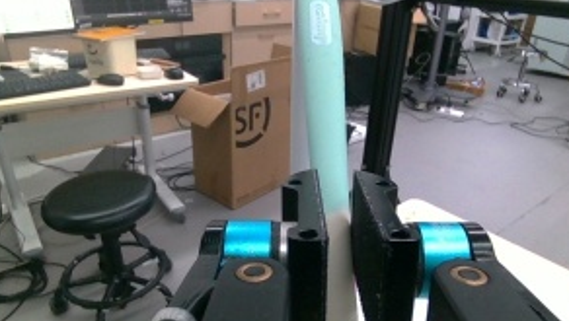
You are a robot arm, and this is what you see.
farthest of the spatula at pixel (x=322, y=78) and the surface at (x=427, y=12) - The surface at (x=427, y=12)
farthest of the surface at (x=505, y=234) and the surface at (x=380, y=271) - The surface at (x=505, y=234)
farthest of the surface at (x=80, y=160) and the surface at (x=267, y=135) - The surface at (x=80, y=160)
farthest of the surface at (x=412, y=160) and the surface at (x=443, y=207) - The surface at (x=412, y=160)
